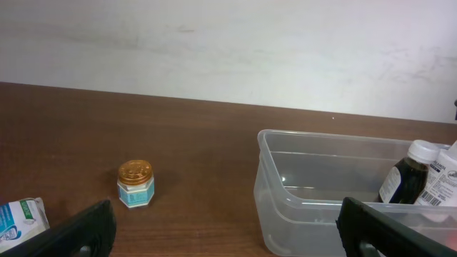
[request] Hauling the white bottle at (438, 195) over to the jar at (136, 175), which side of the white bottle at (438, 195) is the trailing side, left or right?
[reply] right
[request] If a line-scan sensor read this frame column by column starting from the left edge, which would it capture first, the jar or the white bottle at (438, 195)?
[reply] the jar
